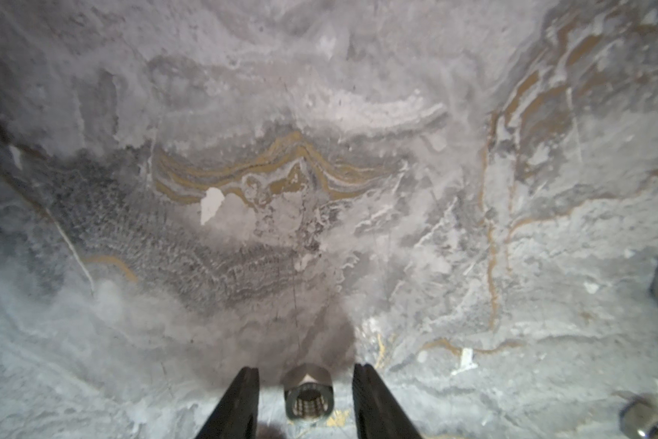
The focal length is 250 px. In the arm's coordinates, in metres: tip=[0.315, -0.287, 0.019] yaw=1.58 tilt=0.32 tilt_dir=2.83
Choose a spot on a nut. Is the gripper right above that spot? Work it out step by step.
Nut: pixel (308, 380)
Where the gripper would land: (305, 371)
Error right in the image ≈ 0.001 m
Error up in the image ≈ -0.003 m
Image right, in the arm's axes = (cos(yaw), sin(yaw)) = (cos(1.58), sin(1.58)) = (-0.009, 1.000)
Image up, in the arm's axes = (-sin(yaw), cos(yaw)) = (-1.000, -0.009)
Move = error right × image right + error up × image up = 0.001 × (-0.009, 1.000) + (-0.003) × (-1.000, -0.009) = (0.003, 0.001) m
Goal = tip + move = (0.315, -0.287) + (0.003, 0.001) = (0.318, -0.286) m
Distance to move = √(0.003² + 0.001²) = 0.003 m
Lined up (within 0.02 m)? 0.003 < 0.02, so yes
